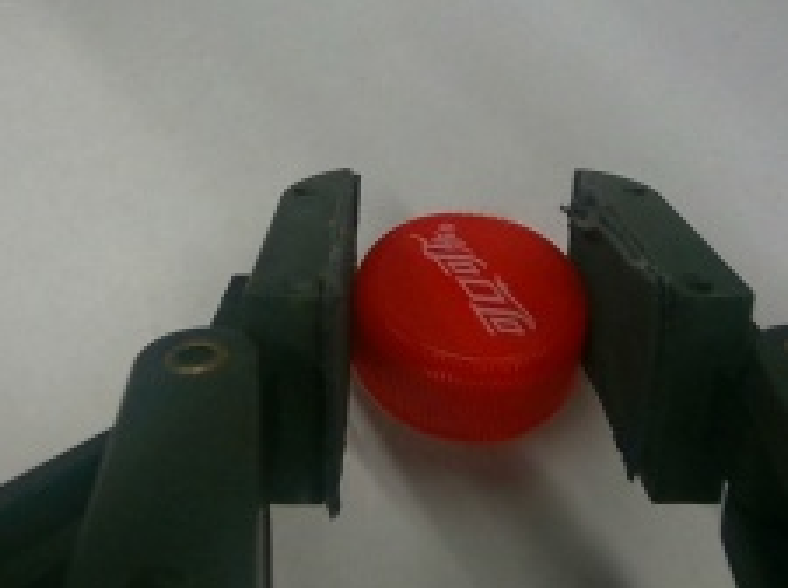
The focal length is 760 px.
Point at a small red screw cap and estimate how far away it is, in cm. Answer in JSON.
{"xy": [467, 323], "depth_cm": 7.7}
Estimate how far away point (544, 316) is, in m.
0.079
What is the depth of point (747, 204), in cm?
11.6
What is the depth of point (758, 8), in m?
0.131
